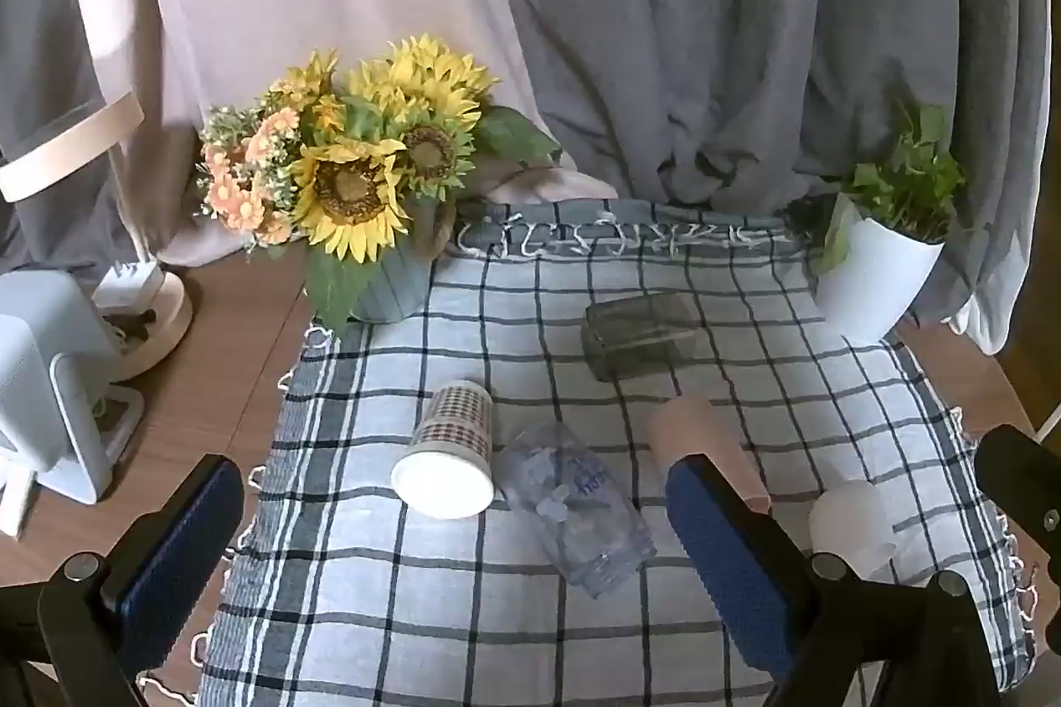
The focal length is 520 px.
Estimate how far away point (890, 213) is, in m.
0.36
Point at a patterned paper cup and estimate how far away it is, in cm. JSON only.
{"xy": [443, 474], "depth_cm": 34.4}
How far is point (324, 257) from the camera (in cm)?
40.8
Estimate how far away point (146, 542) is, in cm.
6.9
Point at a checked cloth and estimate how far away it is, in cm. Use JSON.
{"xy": [397, 663], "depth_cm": 28.8}
